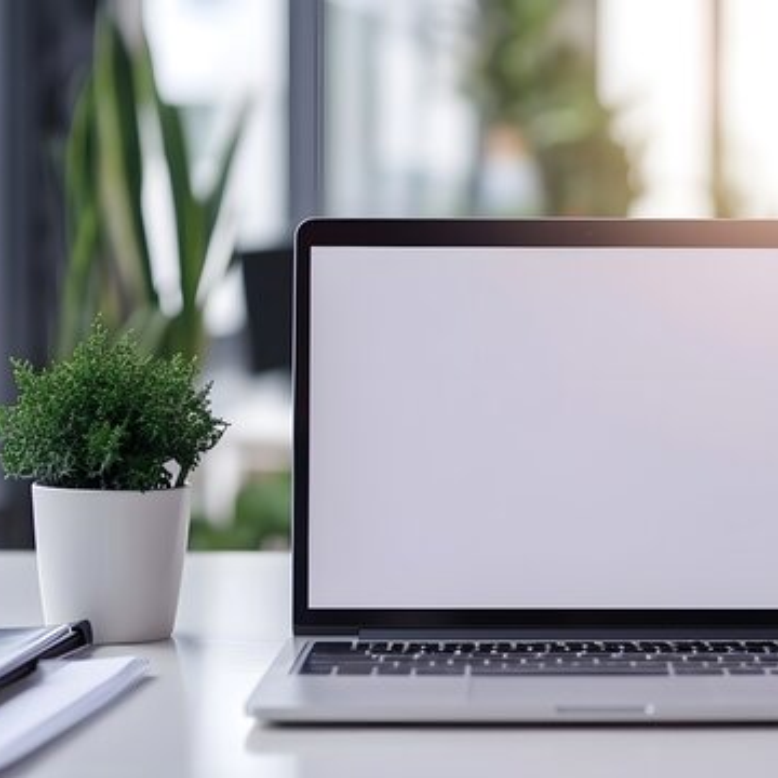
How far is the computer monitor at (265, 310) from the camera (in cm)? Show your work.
Opposite edges: (265, 248), (274, 372)
Real size: about 22.2 cm
Apparent size = sqrt((274 - 265)^2 + (372 - 248)^2) = 124 px
Focal length: about 1720 px
Distance = focal length * real size / apparent size = 1720 * 22.2 / 124 = 307.9 cm
